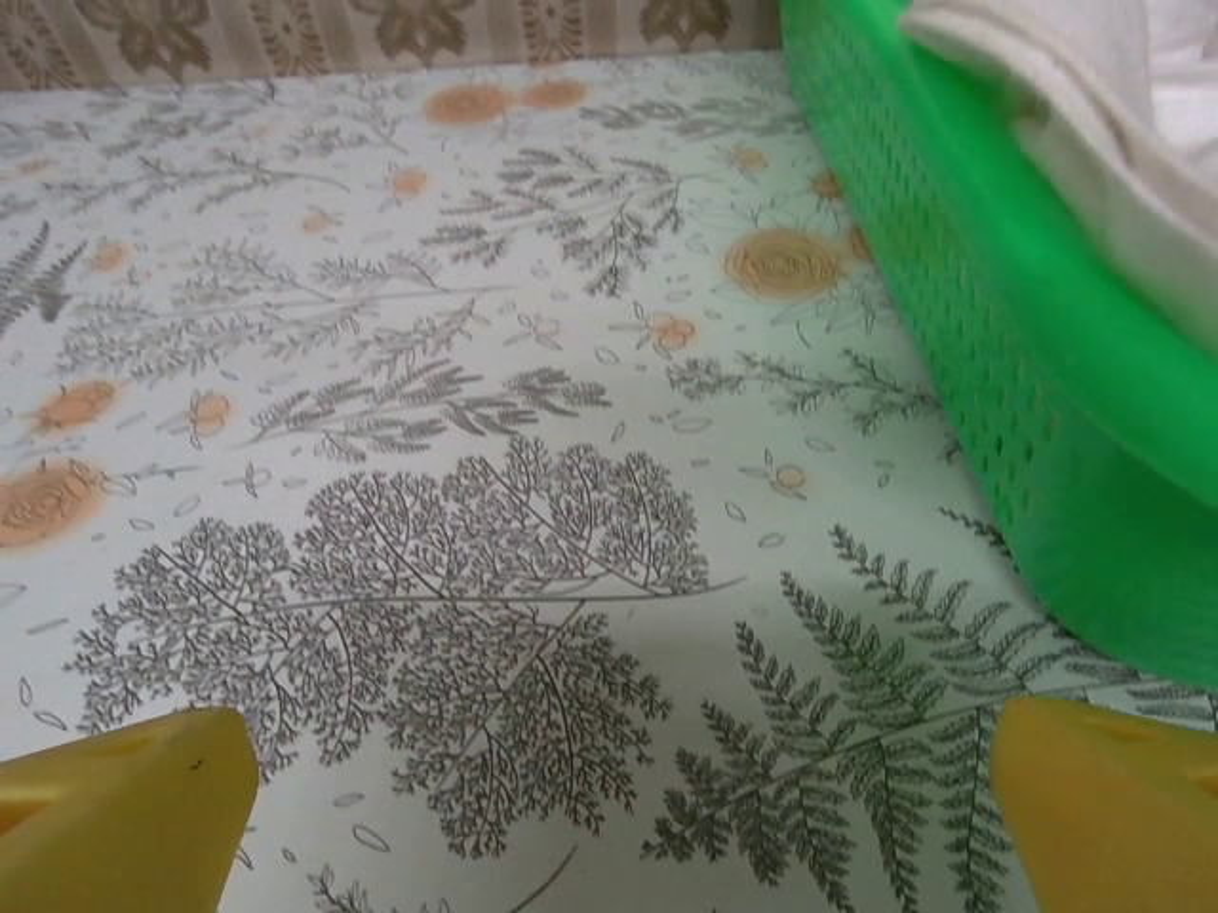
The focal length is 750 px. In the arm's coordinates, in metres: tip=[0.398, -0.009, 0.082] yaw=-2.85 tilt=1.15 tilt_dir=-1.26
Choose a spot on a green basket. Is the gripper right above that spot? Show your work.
Green basket: pixel (1127, 480)
Spot straight below the gripper: (640, 863)
Error right in the image ≈ 0.077 m
Error up in the image ≈ 0.034 m
Image right, in the arm's axes = (cos(yaw), sin(yaw)) = (cos(-2.85), sin(-2.85)) = (-0.958, -0.287)
Image up, in the arm's axes = (-sin(yaw), cos(yaw)) = (0.287, -0.958)
Move = error right · image right + error up · image up = 0.077 · (-0.958, -0.287) + 0.034 · (0.287, -0.958) = (-0.064, -0.055) m
New position = tip + move = (0.398, -0.009) + (-0.064, -0.055) = (0.334, -0.064) m
Length of the move = √((-0.064)² + (-0.055)²) = 0.084 m
Lined up (within 0.02 m)? 0.084 ≥ 0.02, so no
